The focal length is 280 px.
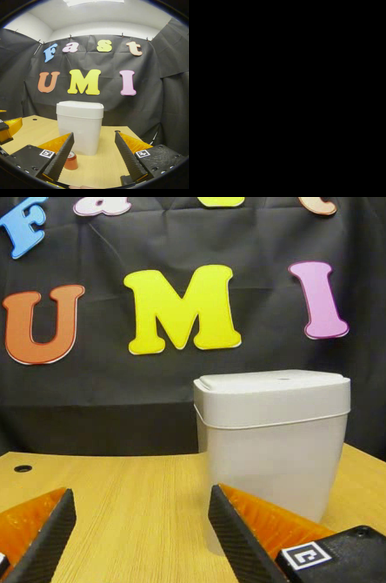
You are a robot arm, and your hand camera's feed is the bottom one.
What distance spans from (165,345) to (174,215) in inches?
23.44

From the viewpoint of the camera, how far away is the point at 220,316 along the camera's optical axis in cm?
92.4

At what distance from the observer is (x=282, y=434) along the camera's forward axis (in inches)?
11.34

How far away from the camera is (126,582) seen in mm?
271

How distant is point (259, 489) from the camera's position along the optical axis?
303mm

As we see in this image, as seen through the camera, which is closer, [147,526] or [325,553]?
[325,553]

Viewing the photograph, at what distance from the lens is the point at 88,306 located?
875 mm

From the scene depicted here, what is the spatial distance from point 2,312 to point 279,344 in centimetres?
103.0

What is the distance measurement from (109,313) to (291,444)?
80.1cm

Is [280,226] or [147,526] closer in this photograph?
[147,526]

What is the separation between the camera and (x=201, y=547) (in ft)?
1.225

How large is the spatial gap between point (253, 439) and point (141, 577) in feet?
0.831

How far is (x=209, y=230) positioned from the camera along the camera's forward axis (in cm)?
90.6

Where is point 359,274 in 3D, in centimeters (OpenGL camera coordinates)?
(65.1, 47.0, -83.2)

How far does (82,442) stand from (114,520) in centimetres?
49.9

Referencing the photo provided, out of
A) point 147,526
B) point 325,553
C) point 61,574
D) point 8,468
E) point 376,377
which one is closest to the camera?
point 325,553

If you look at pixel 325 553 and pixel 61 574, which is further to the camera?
pixel 61 574

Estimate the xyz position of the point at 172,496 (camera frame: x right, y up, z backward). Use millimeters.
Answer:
(-37, -263, -564)

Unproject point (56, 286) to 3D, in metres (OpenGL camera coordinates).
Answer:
(-0.482, 0.430, -0.855)

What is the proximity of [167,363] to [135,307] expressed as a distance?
246 mm

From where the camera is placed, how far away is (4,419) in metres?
0.842

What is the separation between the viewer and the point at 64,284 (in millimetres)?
859

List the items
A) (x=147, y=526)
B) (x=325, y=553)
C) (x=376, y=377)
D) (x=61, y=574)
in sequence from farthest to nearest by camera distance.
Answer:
(x=376, y=377) > (x=147, y=526) > (x=61, y=574) > (x=325, y=553)
